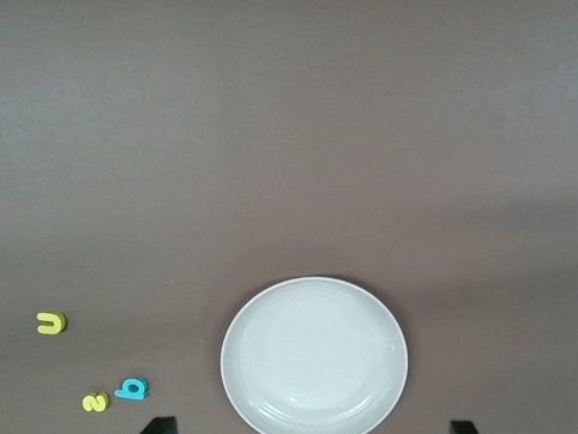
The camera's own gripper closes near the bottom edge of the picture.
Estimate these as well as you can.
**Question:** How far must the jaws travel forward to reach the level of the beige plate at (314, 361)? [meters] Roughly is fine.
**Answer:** 0.34

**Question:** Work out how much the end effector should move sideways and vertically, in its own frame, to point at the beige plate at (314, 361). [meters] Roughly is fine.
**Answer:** 0.02 to the left, 0.09 down

